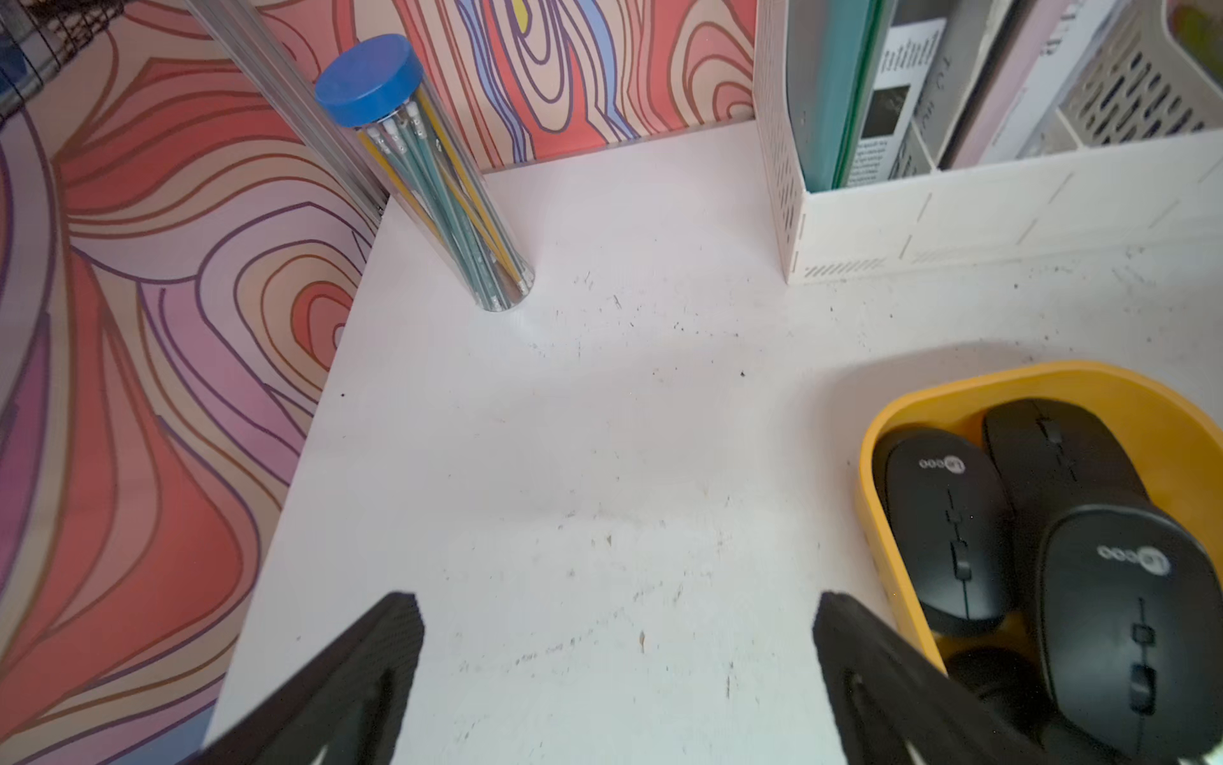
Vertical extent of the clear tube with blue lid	20.3 cm
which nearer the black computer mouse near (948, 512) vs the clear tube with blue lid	the black computer mouse
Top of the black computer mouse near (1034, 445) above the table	5.1 cm
